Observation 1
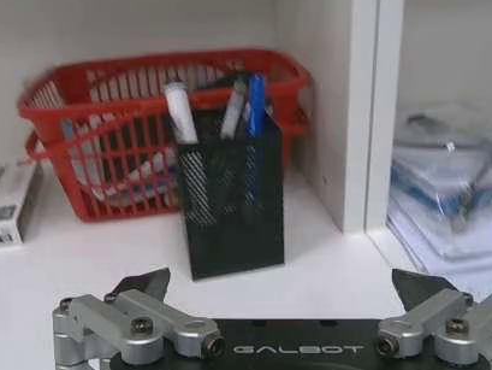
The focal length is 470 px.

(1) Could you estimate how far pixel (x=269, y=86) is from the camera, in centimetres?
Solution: 38.1
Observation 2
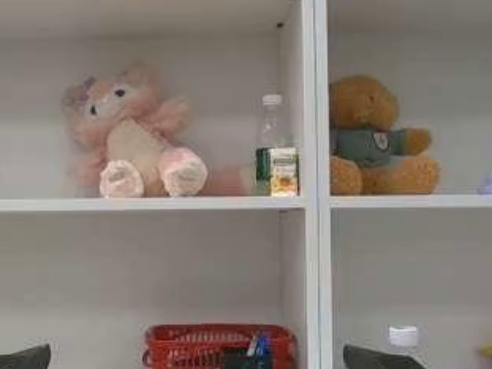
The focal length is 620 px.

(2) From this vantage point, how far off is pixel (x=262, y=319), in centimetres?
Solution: 117.6
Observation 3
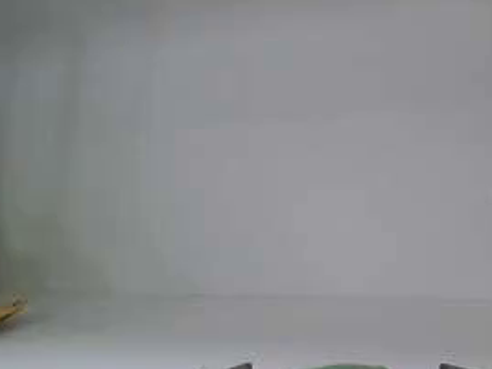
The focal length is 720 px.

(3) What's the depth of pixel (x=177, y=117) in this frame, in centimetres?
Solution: 46.6
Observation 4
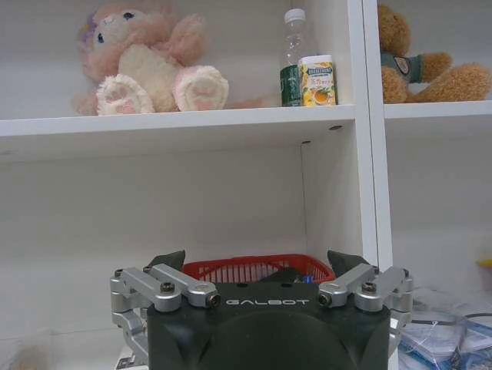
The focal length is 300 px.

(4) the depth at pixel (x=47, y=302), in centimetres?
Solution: 55.6
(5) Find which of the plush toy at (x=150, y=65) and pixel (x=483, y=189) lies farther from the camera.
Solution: pixel (x=483, y=189)
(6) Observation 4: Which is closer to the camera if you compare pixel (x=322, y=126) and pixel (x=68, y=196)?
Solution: pixel (x=322, y=126)
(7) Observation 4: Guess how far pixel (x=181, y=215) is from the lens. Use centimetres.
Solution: 57.6
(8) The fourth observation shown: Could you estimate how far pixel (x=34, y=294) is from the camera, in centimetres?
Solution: 55.4
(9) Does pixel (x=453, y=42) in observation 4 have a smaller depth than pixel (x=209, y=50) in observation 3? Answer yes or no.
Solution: No.
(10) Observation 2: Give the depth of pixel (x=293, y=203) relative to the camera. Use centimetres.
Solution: 95.9
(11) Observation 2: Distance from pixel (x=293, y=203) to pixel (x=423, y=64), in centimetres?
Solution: 47.0
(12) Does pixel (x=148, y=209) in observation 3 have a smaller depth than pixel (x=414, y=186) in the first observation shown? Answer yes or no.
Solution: No.
